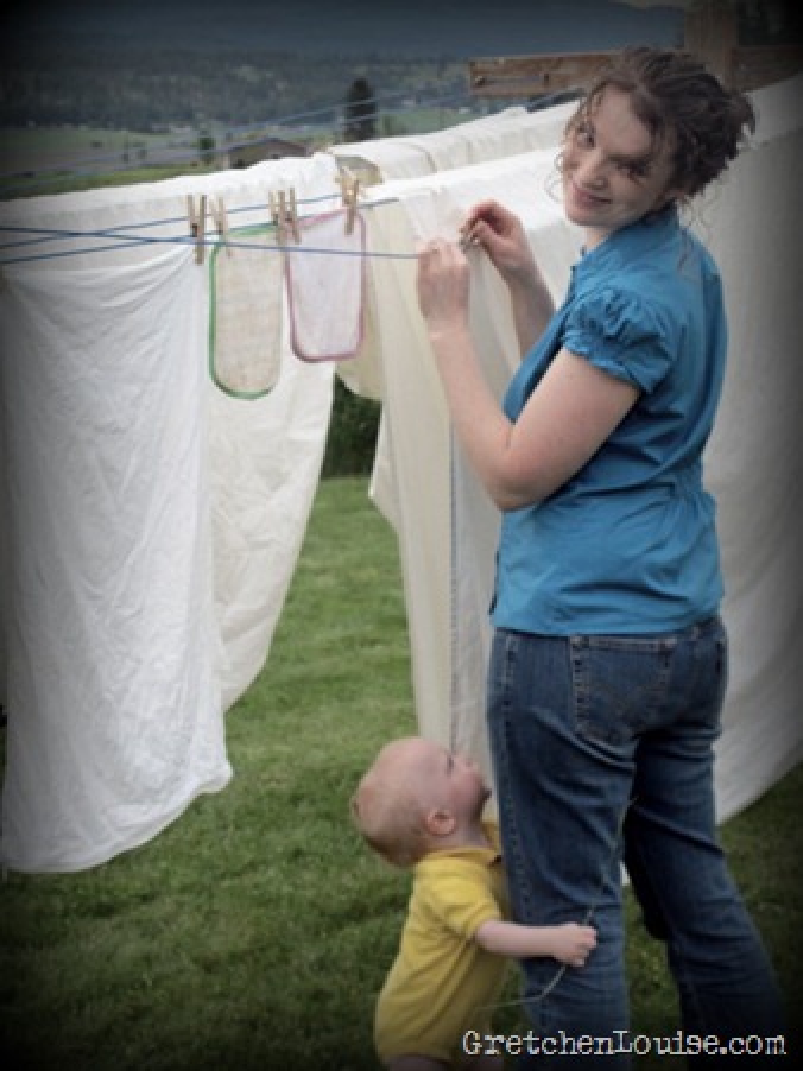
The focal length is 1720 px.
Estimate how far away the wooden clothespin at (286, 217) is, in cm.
241.2
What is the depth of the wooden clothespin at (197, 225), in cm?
241.0
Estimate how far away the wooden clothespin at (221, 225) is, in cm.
242.0
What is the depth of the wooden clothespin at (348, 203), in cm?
242.0
